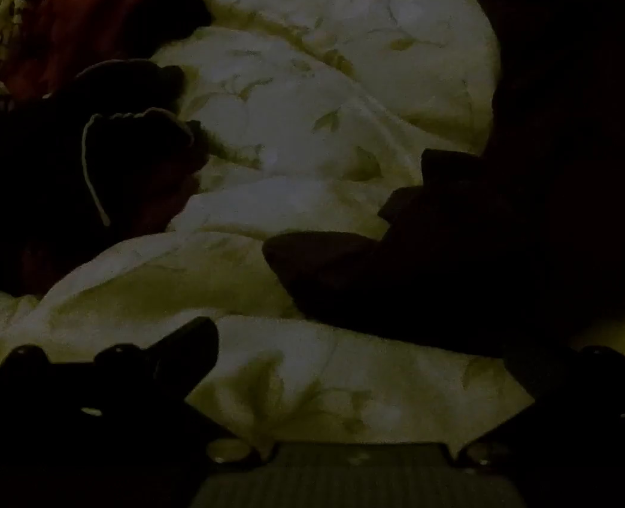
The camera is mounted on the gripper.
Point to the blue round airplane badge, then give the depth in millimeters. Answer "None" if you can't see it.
None
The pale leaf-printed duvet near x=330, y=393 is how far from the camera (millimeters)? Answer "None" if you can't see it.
approximately 181 mm
